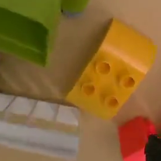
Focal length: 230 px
Width across the yellow block at (113, 69), please. Use centimetres.
Answer:
3.1 centimetres
Okay, and how long is the yellow block at (113, 69)? Use centimetres.
Answer:
5.8 centimetres
